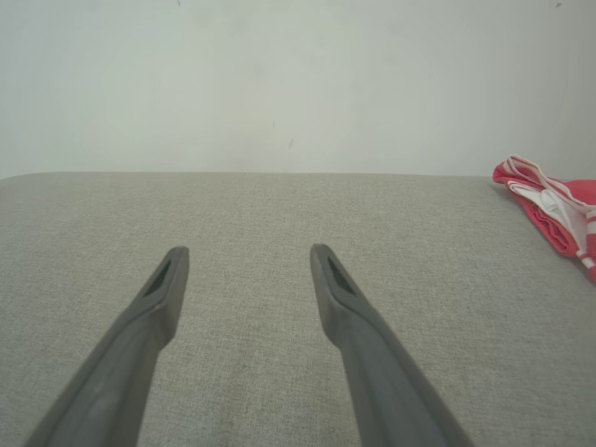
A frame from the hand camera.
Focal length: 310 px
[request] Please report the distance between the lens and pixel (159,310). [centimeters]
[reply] 7.8 cm
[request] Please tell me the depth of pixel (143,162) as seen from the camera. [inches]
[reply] 26.1 in
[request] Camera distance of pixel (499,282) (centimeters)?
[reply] 23.7 cm
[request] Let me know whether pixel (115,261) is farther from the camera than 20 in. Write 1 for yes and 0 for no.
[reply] 0
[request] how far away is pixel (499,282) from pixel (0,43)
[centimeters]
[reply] 95.4 cm
